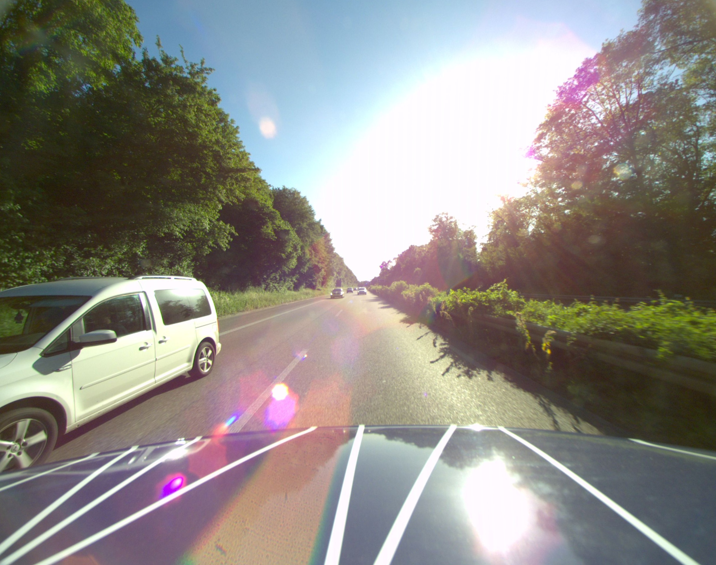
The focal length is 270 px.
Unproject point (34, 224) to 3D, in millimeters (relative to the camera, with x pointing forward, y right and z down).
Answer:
(10278, -11945, -2116)

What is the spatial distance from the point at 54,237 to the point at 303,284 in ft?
141

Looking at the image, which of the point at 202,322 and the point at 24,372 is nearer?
the point at 24,372

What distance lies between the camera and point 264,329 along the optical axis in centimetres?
1152

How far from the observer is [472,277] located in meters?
47.2

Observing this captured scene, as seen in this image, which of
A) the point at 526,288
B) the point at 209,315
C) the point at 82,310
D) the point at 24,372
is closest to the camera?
the point at 24,372

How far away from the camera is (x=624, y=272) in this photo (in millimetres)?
19542

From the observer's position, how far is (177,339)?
426cm

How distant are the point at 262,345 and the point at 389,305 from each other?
49.8 ft

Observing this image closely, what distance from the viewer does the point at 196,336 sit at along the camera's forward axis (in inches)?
188

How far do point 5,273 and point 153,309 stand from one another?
1041 centimetres

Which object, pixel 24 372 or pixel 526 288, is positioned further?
pixel 526 288

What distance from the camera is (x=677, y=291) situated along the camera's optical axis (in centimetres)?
1643

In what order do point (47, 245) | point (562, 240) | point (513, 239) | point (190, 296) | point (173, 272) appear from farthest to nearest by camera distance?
point (513, 239)
point (562, 240)
point (173, 272)
point (47, 245)
point (190, 296)

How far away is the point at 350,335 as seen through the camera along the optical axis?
950 cm

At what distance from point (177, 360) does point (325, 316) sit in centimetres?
1116

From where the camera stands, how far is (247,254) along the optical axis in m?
28.0

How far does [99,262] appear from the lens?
12522 mm

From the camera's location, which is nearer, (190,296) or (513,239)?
(190,296)

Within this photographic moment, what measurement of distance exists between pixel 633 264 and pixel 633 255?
126cm

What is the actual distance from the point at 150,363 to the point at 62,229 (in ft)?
40.2

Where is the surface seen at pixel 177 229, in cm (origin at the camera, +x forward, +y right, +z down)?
(1533, -1002, -293)

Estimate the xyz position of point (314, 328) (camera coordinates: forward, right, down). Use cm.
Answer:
(1114, -178, 190)
